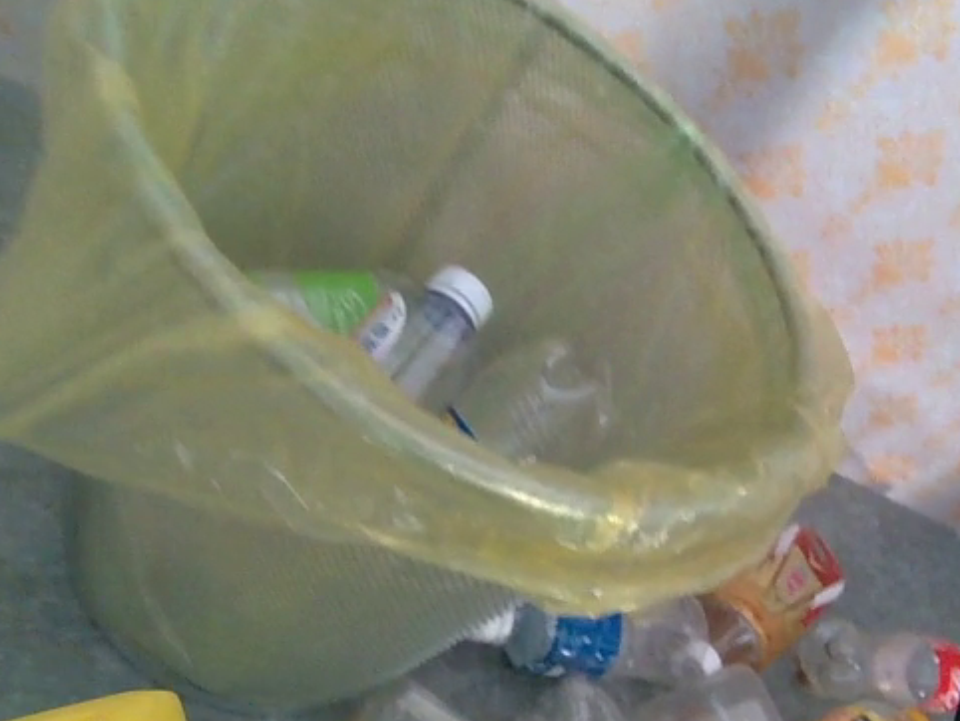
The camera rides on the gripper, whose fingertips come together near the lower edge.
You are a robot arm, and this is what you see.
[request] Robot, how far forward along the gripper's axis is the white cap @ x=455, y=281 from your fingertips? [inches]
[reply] That'd be 11.5 in.
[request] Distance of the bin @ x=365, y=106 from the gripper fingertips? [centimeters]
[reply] The gap is 33.0 cm.
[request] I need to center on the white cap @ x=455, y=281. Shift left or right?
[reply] Pretty sure it's left.
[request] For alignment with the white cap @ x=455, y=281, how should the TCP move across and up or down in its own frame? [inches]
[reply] Move the gripper 2.1 in left and 1.2 in down.
